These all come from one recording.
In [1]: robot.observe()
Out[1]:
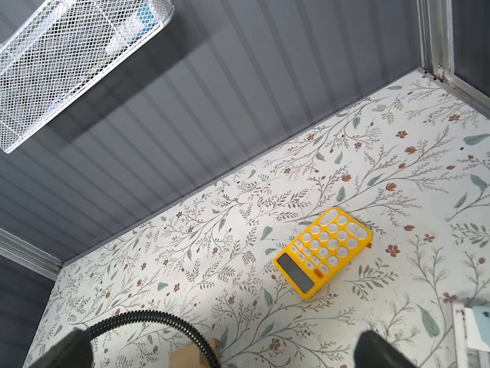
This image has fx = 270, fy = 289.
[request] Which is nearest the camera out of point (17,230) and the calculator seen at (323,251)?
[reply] calculator seen at (323,251)
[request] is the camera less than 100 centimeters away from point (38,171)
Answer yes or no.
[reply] yes
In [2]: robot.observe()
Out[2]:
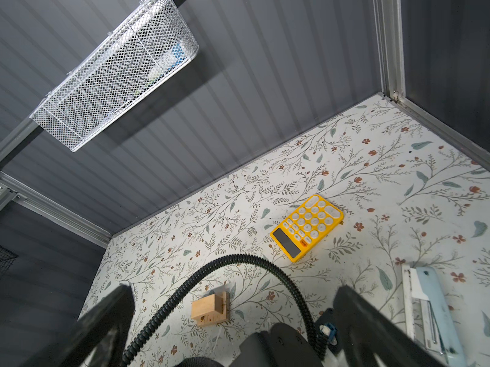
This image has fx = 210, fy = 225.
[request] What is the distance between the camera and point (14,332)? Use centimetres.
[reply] 58.1
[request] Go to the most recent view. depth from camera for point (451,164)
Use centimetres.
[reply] 38.7
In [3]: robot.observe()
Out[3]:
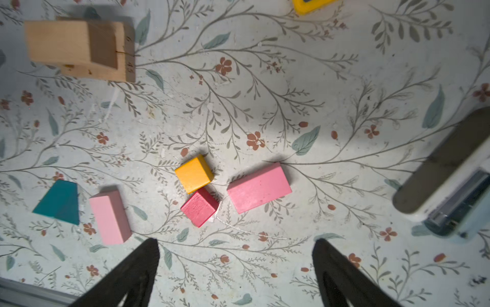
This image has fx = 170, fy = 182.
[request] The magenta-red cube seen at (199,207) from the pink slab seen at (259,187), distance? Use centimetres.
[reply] 6.8
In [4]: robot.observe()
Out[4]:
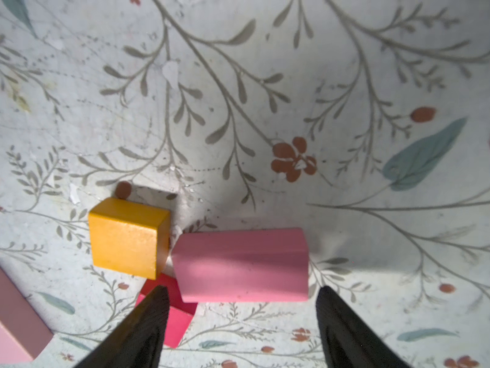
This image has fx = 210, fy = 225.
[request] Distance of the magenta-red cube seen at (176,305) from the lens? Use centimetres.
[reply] 10.6
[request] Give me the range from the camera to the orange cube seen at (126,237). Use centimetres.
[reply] 9.0
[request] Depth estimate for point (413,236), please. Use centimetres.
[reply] 9.7
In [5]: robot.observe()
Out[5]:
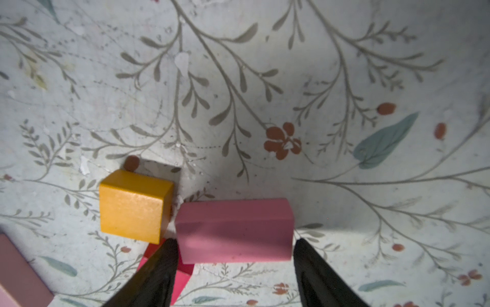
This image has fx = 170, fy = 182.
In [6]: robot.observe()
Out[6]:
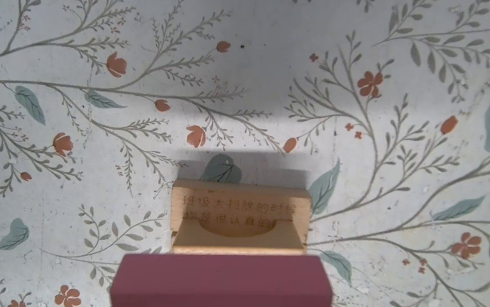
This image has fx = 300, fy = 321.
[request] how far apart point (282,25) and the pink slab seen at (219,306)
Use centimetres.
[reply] 12.9
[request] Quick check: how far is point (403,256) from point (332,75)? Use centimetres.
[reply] 10.9
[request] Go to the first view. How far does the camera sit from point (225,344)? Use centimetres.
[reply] 43.1
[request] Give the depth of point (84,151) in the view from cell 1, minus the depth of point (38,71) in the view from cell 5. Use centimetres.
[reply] 56.2
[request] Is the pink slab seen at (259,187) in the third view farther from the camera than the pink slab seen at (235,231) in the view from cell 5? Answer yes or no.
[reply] yes
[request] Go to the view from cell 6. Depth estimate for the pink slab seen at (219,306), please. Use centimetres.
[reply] 8.4
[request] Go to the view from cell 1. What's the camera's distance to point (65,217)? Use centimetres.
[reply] 77.2
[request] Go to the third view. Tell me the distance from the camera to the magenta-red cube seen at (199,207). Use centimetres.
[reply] 18.6
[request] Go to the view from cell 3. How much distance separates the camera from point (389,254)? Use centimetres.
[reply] 18.1
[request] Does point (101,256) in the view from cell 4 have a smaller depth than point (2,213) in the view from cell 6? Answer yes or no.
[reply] yes
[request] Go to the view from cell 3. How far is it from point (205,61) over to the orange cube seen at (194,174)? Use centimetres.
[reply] 10.8
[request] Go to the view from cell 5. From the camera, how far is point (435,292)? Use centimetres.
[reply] 12.2
